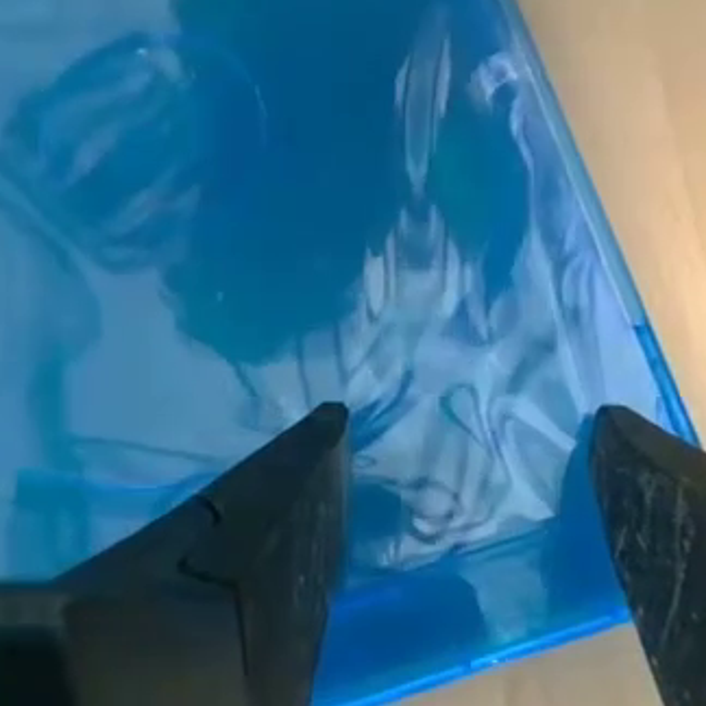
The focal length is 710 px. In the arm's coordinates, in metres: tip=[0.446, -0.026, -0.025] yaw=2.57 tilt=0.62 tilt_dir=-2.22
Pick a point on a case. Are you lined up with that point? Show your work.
Case: pixel (164, 271)
Going straight down, the gripper lands at: (453, 466)
Error right in the image ≈ -0.055 m
Error up in the image ≈ 0.036 m
Image right, in the arm's axes = (cos(yaw), sin(yaw)) = (cos(2.57), sin(2.57)) = (-0.841, 0.541)
Image up, in the arm's axes = (-sin(yaw), cos(yaw)) = (-0.541, -0.841)
Move = error right * image right + error up * image up = -0.055 * (-0.841, 0.541) + 0.036 * (-0.541, -0.841) = (0.027, -0.060) m
Goal = tip + move = (0.446, -0.026) + (0.027, -0.060) = (0.473, -0.086) m
Length of the move = sqrt(0.027^2 + (-0.060)^2) = 0.066 m
Lined up (within 0.02 m)? 0.066 >= 0.02, so no
